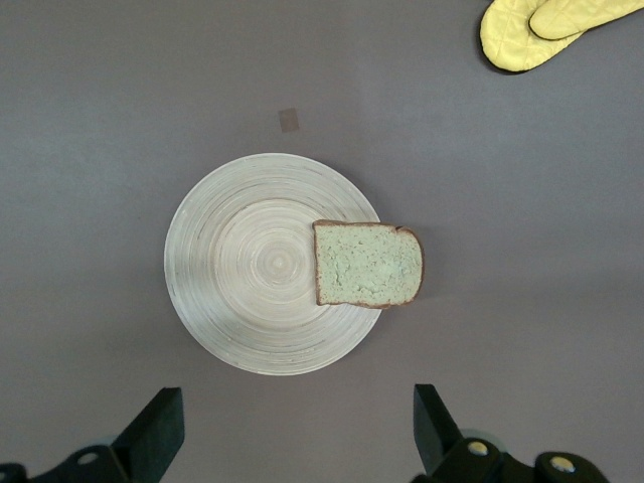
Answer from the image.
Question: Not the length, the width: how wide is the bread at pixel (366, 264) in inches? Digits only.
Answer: 5.5

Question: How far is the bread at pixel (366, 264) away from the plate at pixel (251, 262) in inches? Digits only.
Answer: 6.4

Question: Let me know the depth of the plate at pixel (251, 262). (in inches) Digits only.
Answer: 21.5

